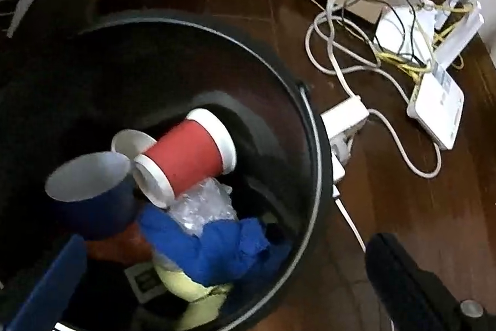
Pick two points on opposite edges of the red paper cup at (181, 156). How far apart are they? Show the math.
Real size ≈ 5.3 cm
Edge pixels: (167, 132), (198, 182)
Apparent size = √((198 - 167)² + (182 - 132)²) = 59 px
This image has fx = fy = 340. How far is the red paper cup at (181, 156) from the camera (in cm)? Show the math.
Depth = focal length · real size / apparent size = 340 · 5.3 / 59 = 30.5 cm
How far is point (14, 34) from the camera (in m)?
0.424
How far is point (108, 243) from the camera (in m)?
0.283
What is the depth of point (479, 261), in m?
0.422
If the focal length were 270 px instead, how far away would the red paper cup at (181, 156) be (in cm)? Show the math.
Depth = focal length · real size / apparent size = 270 · 5.3 / 59 = 24.3 cm
